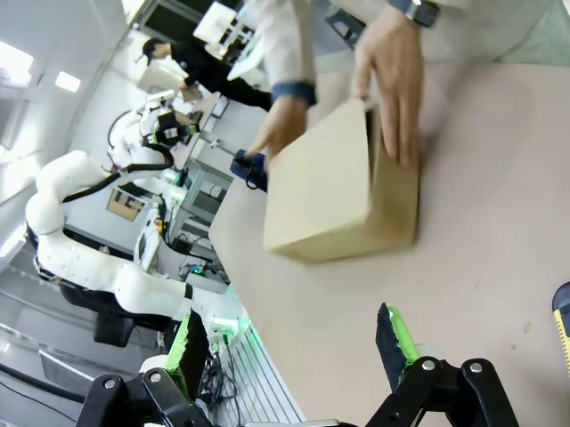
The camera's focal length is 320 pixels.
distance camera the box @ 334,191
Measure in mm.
Somewhere near 405mm.

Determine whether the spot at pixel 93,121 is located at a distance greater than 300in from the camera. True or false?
false

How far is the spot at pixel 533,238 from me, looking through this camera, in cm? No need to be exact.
Its depth is about 26cm.

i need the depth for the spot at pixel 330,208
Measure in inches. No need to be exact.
I'd estimate 16in.

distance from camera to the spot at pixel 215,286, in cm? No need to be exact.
250cm.

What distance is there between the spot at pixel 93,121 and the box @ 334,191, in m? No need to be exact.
Around 6.31m.

